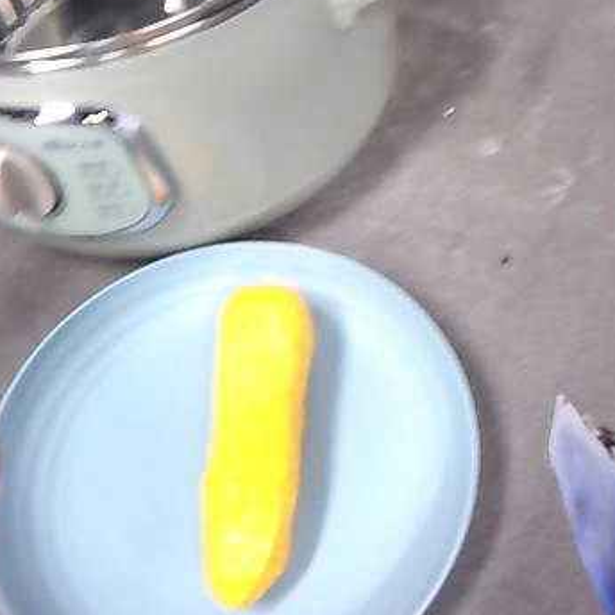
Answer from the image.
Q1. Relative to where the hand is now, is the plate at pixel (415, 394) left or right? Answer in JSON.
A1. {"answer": "right"}

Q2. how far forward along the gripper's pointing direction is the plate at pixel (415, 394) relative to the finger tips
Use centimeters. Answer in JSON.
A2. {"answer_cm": 18.0}

